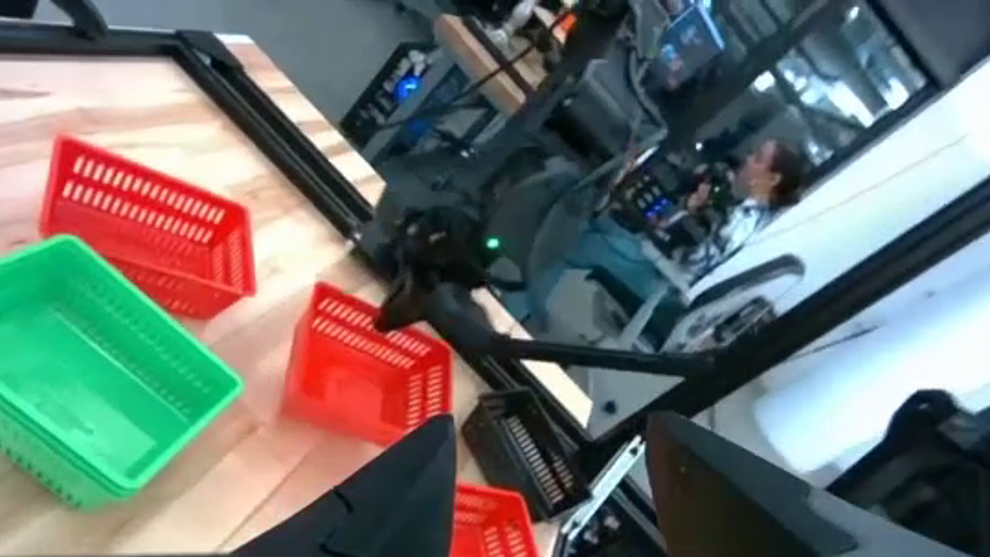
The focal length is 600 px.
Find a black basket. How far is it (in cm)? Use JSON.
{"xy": [537, 456], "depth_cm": 73.5}
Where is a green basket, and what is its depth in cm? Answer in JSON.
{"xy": [46, 352], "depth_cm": 40.1}
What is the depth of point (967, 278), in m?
3.735
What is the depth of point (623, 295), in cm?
261.4
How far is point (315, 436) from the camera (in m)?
0.534
